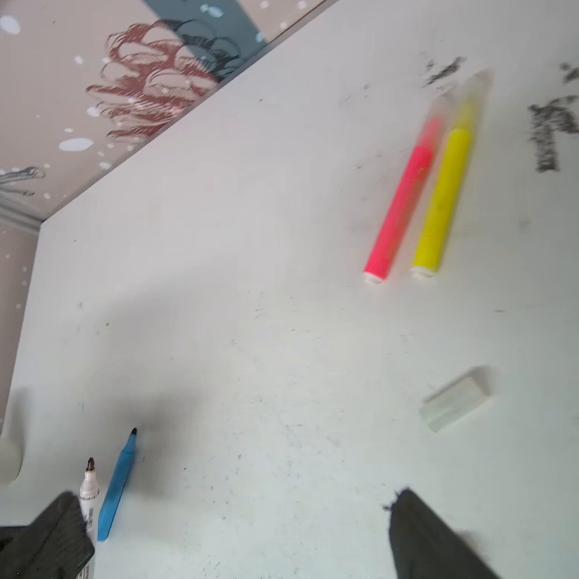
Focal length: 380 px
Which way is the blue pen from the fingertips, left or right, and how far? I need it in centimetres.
left by 12.2 cm
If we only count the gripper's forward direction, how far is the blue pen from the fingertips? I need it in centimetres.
around 23.7 cm
